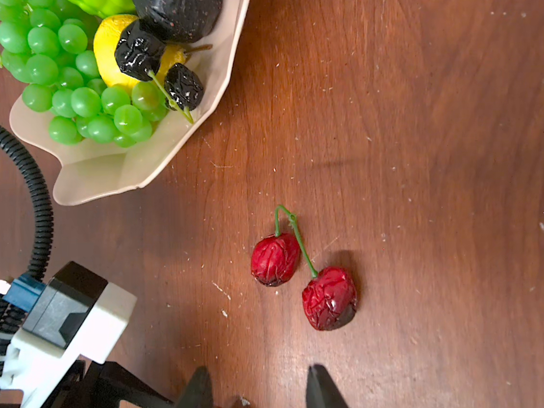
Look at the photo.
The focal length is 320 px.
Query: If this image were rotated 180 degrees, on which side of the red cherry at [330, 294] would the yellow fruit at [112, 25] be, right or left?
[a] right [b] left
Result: a
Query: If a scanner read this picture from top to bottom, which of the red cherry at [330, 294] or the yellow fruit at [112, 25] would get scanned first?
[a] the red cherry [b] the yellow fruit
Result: b
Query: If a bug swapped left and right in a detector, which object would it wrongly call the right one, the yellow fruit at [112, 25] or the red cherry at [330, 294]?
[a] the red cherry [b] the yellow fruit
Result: b
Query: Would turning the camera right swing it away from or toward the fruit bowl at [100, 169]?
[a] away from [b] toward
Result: a
